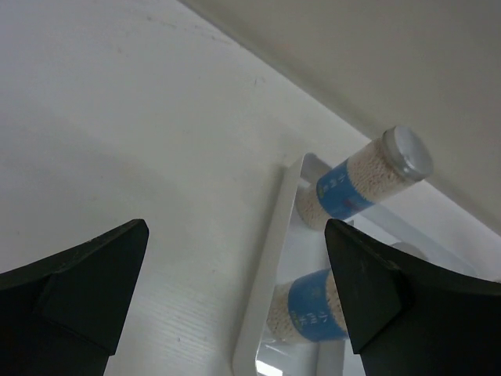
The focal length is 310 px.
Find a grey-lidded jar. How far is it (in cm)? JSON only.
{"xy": [395, 160], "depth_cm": 28.2}
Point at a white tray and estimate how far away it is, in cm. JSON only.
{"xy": [294, 251], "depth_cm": 35.9}
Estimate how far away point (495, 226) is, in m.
0.683
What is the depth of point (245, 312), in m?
0.295
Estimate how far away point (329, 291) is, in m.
0.234
